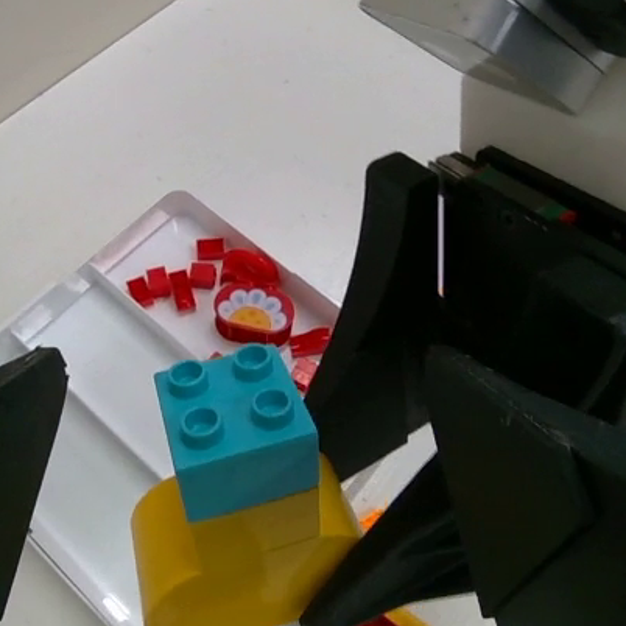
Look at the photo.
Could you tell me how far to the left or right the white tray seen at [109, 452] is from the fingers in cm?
left 10.9

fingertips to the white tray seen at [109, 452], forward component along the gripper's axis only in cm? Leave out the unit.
11.2

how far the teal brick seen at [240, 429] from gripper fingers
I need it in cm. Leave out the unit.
2.1

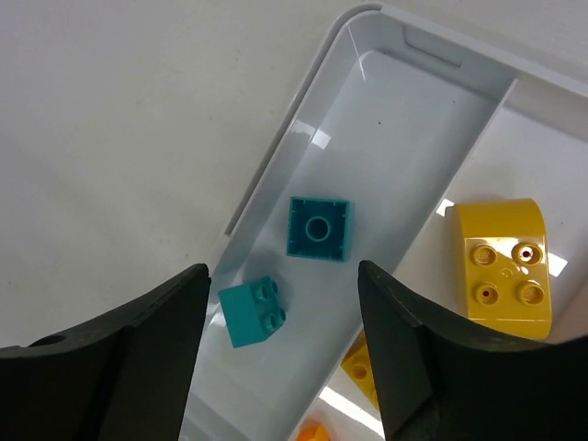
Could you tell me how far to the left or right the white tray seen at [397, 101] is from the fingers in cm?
right 6.1

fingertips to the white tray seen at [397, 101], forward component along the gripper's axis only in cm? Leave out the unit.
9.5

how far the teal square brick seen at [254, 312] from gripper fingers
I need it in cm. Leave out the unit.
5.1

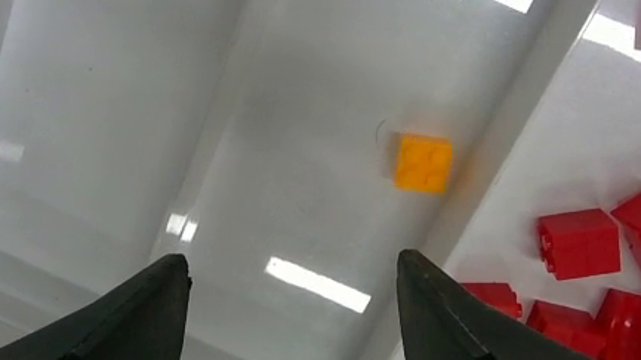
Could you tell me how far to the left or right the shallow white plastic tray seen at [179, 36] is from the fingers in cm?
left 3.7

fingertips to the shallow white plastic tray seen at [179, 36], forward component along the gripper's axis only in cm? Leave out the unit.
7.7

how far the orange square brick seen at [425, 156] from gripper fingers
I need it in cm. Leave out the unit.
6.0

